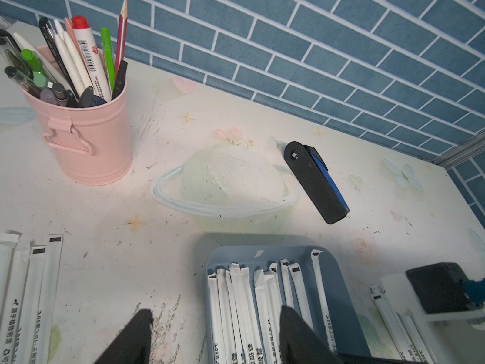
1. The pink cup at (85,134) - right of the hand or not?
No.
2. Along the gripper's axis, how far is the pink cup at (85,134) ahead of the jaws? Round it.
14 cm.
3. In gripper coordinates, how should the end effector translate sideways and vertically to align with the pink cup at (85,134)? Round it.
13 cm left, then 5 cm up.
